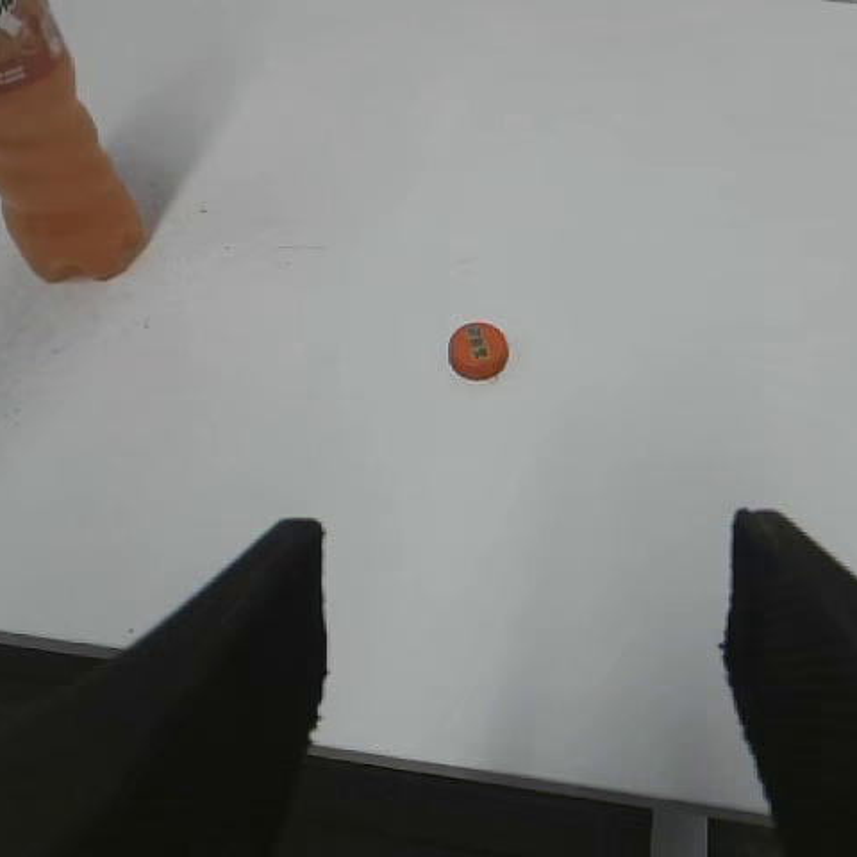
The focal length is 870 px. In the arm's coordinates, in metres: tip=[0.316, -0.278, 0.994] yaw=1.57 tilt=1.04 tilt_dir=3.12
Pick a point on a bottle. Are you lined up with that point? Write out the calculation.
Bottle: at (74, 218)
Spot straight below the gripper: (500, 844)
Gap right in the image ≈ -0.207 m
Gap up in the image ≈ 0.271 m
Image right, in the arm's axes = (cos(yaw), sin(yaw)) = (cos(1.57), sin(1.57)) = (0.001, 1.000)
Image up, in the arm's axes = (-sin(yaw), cos(yaw)) = (-1.000, 0.001)
Move = gap right × image right + gap up × image up = -0.207 × (0.001, 1.000) + 0.271 × (-1.000, 0.001) = (-0.271, -0.207) m
New position = tip + move = (0.316, -0.278) + (-0.271, -0.207) = (0.045, -0.485) m
Distance to move = √((-0.271)² + (-0.207)²) = 0.341 m
Lined up (within 0.02 m)? 0.341 ≥ 0.02, so no
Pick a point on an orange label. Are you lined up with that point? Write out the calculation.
Orange label: at (13, 45)
Spot straight below the gripper: (500, 844)
Gap right in the image ≈ -0.202 m
Gap up in the image ≈ 0.280 m
Image right, in the arm's axes = (cos(yaw), sin(yaw)) = (cos(1.57), sin(1.57)) = (0.001, 1.000)
Image up, in the arm's axes = (-sin(yaw), cos(yaw)) = (-1.000, 0.001)
Move = gap right × image right + gap up × image up = -0.202 × (0.001, 1.000) + 0.280 × (-1.000, 0.001) = (-0.280, -0.202) m
New position = tip + move = (0.316, -0.278) + (-0.280, -0.202) = (0.036, -0.480) m
Distance to move = √((-0.280)² + (-0.202)²) = 0.345 m
Lined up (within 0.02 m)? 0.345 ≥ 0.02, so no
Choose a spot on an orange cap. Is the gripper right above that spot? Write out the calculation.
Orange cap: at (477, 347)
Spot straight below the gripper: (500, 844)
Gap right in the image ≈ -0.013 m
Gap up in the image ≈ 0.213 m
Image right, in the arm's axes = (cos(yaw), sin(yaw)) = (cos(1.57), sin(1.57)) = (0.001, 1.000)
Image up, in the arm's axes = (-sin(yaw), cos(yaw)) = (-1.000, 0.001)
Move = gap right × image right + gap up × image up = -0.013 × (0.001, 1.000) + 0.213 × (-1.000, 0.001) = (-0.213, -0.013) m
New position = tip + move = (0.316, -0.278) + (-0.213, -0.013) = (0.103, -0.291) m
Distance to move = √((-0.213)² + (-0.013)²) = 0.213 m
Lined up (within 0.02 m)? 0.213 ≥ 0.02, so no
